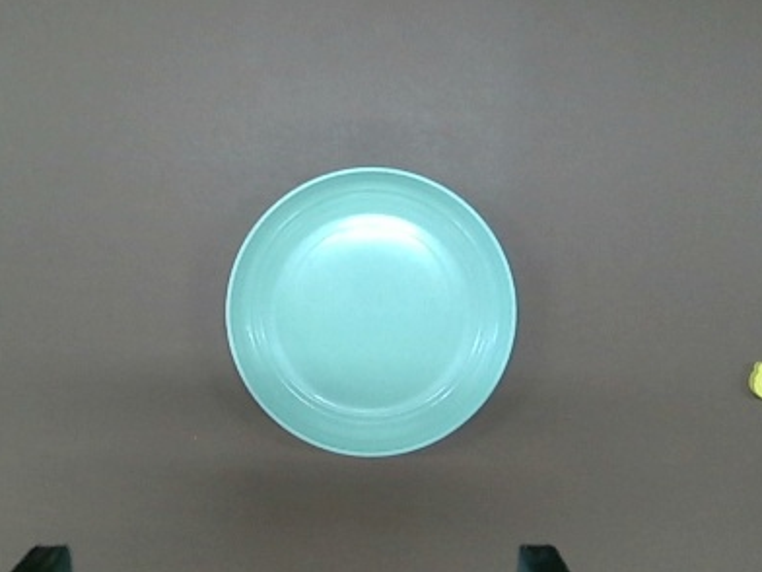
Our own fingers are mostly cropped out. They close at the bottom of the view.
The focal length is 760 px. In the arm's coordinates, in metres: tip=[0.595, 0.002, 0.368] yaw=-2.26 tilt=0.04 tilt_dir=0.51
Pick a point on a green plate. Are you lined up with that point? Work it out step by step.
Green plate: pixel (372, 312)
Spot straight below the gripper: (349, 325)
Offset right in the image ≈ 0.017 m
Offset up in the image ≈ 0.010 m
Image right, in the arm's axes = (cos(yaw), sin(yaw)) = (cos(-2.26), sin(-2.26)) = (-0.636, -0.772)
Image up, in the arm's axes = (-sin(yaw), cos(yaw)) = (0.772, -0.636)
Move = offset right × image right + offset up × image up = 0.017 × (-0.636, -0.772) + 0.010 × (0.772, -0.636) = (-0.003, -0.019) m
Target = tip + move = (0.595, 0.002) + (-0.003, -0.019) = (0.592, -0.017) m
Distance to move = √((-0.003)² + (-0.019)²) = 0.019 m
Lined up (within 0.02 m)? 0.019 < 0.02, so yes
